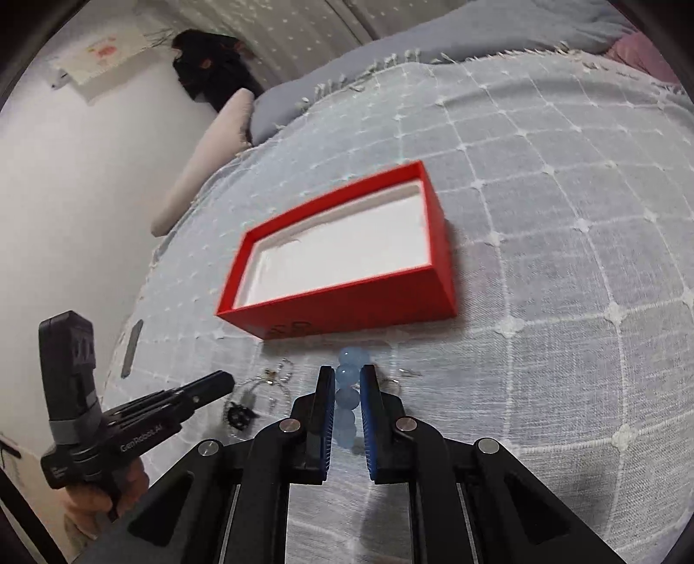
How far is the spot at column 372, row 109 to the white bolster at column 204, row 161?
26.2 in.
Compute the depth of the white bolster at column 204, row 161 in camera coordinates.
29.6 in.
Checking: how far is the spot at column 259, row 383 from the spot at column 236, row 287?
3.5 in.
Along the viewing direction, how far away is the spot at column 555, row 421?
3.8 in.
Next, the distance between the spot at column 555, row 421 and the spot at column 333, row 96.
30.6 in.
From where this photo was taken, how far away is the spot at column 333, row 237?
7.9 in.
